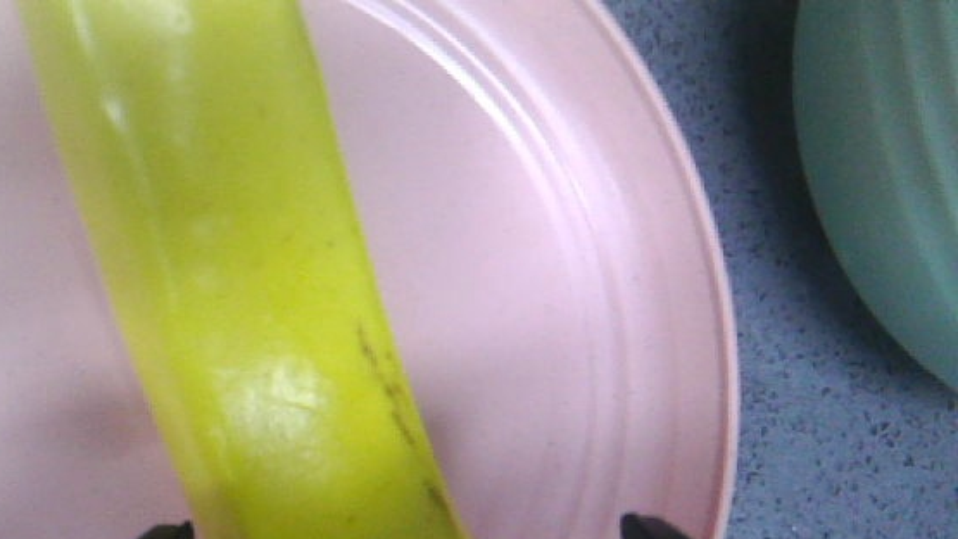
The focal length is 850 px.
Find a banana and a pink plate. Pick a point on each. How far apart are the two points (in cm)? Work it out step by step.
Banana: at (189, 107), depth ≈ 11.5 cm
Pink plate: at (541, 234), depth ≈ 18.3 cm
Difference across the image ≈ 5.8 cm
Depth difference = 18.3 - 11.5 = 6.8 cm
Straight-line distance = sqrt(difference across the image^2 + depth difference^2) = sqrt(5.8^2 + 6.8^2) = 8.9 cm
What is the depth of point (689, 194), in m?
0.18
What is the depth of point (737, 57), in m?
0.22
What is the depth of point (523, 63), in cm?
17.4
